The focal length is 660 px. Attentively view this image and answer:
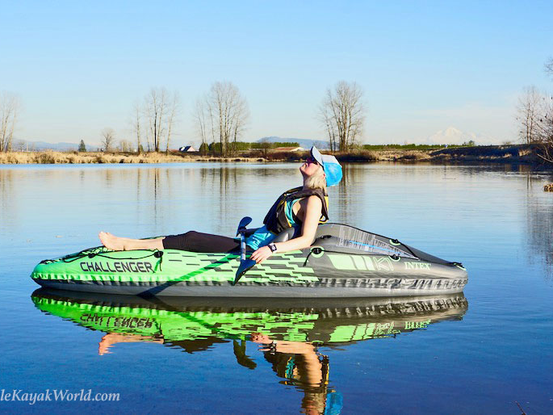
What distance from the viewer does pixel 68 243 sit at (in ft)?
38.0

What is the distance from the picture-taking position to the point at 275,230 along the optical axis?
800 centimetres

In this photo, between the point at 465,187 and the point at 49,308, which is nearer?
the point at 49,308

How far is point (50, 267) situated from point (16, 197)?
14.2m

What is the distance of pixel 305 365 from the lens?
218 inches

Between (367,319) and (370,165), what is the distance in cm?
5598

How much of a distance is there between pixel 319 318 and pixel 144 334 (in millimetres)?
1893

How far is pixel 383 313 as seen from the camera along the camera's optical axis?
741 centimetres

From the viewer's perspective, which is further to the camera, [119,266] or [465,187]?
[465,187]

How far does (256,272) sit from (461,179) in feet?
92.8

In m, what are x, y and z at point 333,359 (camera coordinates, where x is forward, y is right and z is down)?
(5.69, 0.49, 1.31)

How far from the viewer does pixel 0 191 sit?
23.8 meters

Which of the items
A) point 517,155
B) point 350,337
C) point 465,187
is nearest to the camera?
point 350,337

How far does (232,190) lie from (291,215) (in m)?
17.8

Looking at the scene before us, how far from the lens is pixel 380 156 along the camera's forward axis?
79354mm

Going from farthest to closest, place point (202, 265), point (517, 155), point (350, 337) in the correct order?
point (517, 155)
point (202, 265)
point (350, 337)

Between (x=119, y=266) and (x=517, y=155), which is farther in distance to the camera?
(x=517, y=155)

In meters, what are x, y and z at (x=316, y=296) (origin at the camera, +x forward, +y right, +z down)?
(7.95, 0.48, 1.07)

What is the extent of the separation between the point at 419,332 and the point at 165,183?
82.1 feet

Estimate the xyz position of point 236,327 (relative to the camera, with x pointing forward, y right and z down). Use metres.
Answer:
(6.77, -0.41, 1.23)

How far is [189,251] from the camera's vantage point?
8.19 metres

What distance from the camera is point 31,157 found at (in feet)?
187

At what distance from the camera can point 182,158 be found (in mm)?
75367
